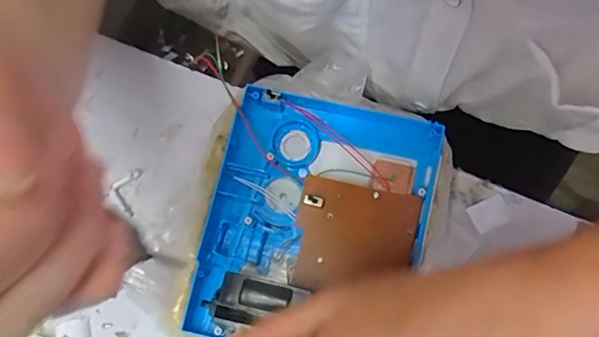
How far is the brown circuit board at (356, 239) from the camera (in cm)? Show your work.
Edges: (296, 220), (419, 220)
Real size ≈ 7.7 cm
Apparent size = 419 - 296 = 123 px
Focal length ≈ 490 px
Depth = focal length · real size / apparent size = 490 · 7.7 / 123 = 30.7 cm
